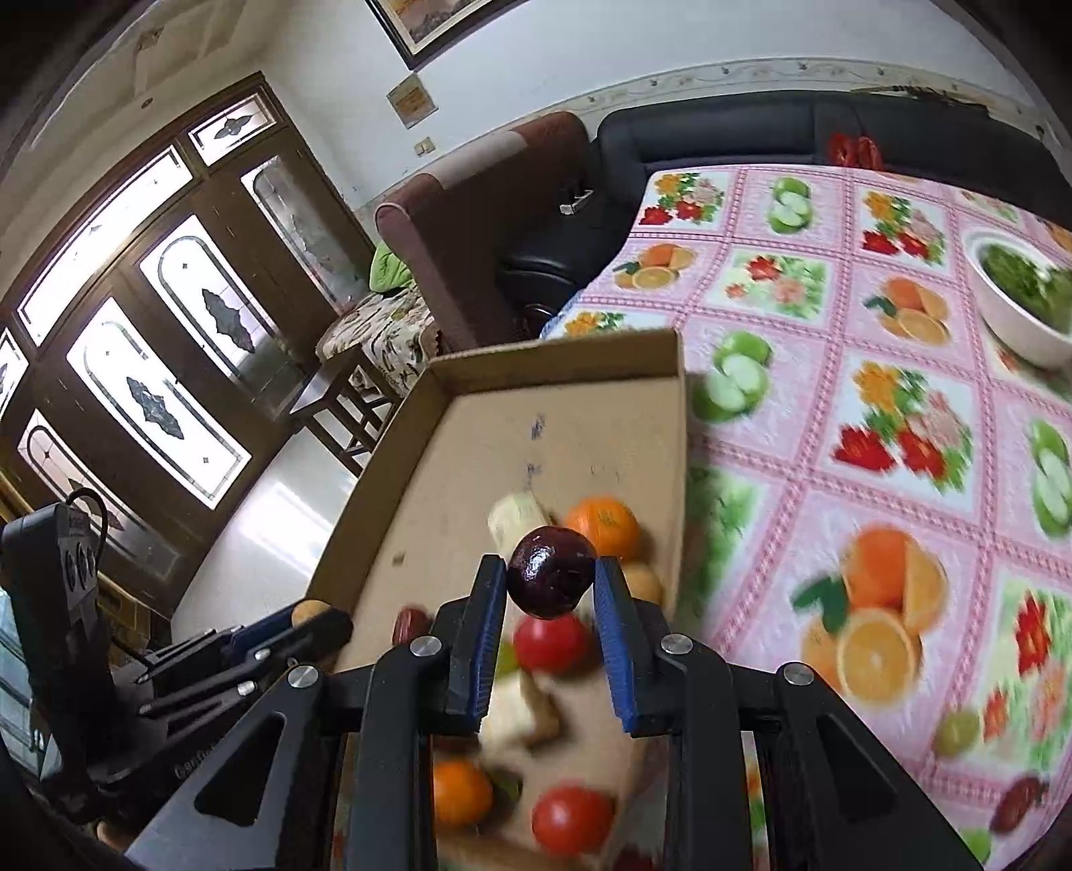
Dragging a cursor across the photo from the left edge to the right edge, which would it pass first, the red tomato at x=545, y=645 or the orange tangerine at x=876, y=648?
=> the red tomato
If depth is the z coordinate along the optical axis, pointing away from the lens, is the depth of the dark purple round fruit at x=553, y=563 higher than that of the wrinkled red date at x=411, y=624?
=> no
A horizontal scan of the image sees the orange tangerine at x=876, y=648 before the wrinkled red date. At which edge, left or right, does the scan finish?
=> left
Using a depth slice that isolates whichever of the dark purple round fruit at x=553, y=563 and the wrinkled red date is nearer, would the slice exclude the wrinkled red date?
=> yes
